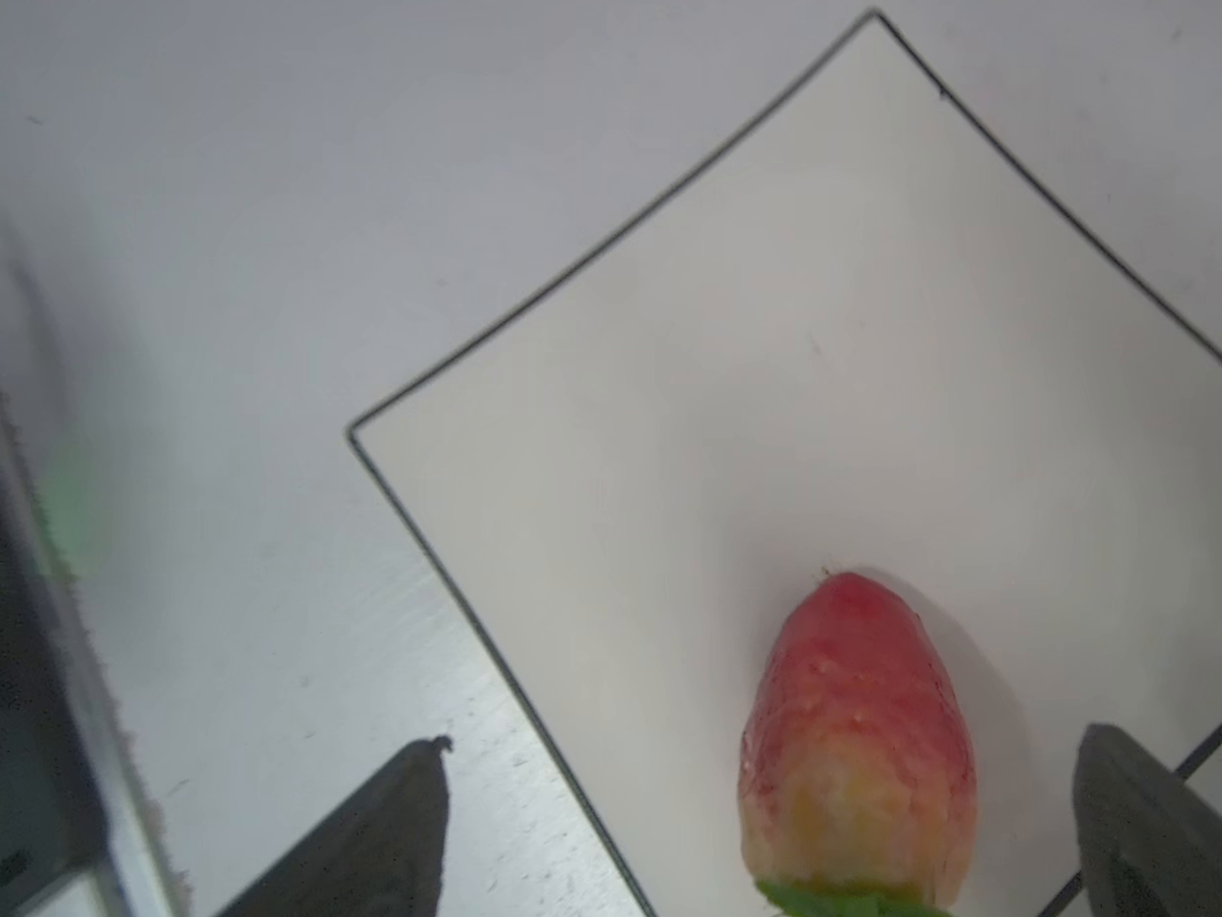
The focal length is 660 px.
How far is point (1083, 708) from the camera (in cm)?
18.2
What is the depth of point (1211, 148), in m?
0.22
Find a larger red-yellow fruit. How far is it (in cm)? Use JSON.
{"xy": [857, 784], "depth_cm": 13.4}
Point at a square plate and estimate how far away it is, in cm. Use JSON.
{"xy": [850, 365], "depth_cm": 21.2}
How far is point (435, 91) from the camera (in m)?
0.26
